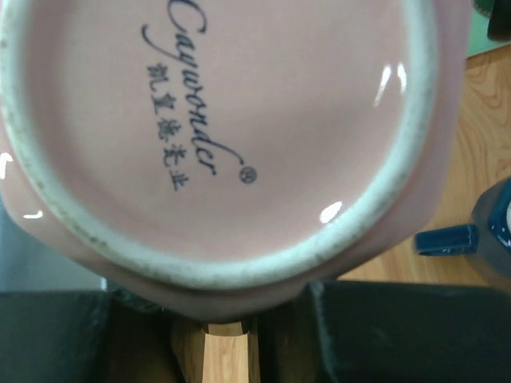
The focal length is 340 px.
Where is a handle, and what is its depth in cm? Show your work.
Position in the image: (450, 241)
Edge pixels: (444, 228), (448, 255)
Apparent span = √((448 − 444)² + (255 − 228)²) = 27 px
True span ≈ 1.9 cm
Distance from the camera = focal length × true span ÷ apparent span = 340 × 1.9 ÷ 27 = 23.9 cm
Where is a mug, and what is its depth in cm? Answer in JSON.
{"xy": [505, 19], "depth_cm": 24.0}
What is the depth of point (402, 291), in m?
0.035
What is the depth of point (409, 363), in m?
0.030
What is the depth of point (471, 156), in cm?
30.0
